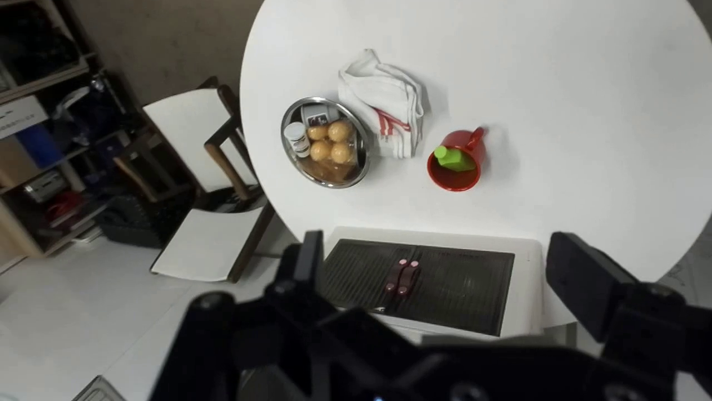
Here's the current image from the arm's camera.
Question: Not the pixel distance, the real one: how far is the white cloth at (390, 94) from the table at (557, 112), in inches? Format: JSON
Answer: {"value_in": 11}

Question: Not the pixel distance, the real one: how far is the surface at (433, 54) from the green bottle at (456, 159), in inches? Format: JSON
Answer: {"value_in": 7}

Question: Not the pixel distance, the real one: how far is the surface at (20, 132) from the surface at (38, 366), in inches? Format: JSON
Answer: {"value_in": 43}

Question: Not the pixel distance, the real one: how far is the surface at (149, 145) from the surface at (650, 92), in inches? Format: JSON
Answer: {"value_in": 68}

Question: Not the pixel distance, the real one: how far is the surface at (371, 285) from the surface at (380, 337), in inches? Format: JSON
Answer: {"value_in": 29}

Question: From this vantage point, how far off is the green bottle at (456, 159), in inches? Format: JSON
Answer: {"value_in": 28}

